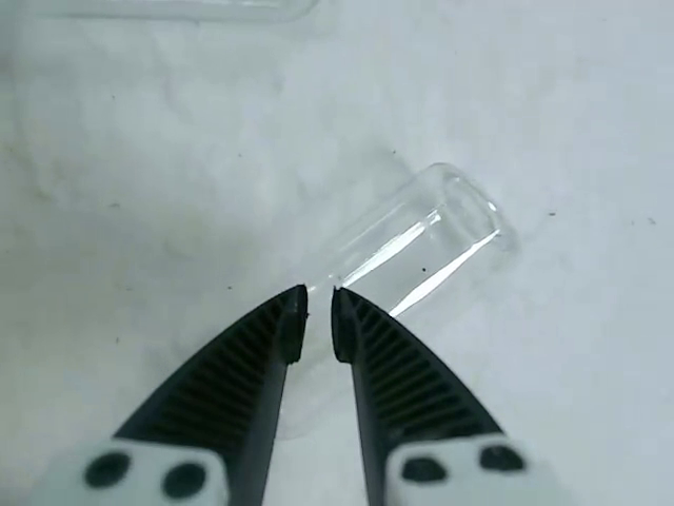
[request] I'd like the distance from the camera to the spot at (621, 436). [centimetres] Roughly is fine. Don't use digits.
[reply] Twenty-one centimetres
[request] How far off is the spot at (560, 394) from whoever took this picture, in centimetres? Roughly is fine. Don't use digits.
[reply] Twenty-one centimetres
[request] please estimate depth for the spot at (628, 25)
[centimetres] Roughly is fine. Don't use digits.
[reply] Twenty-two centimetres
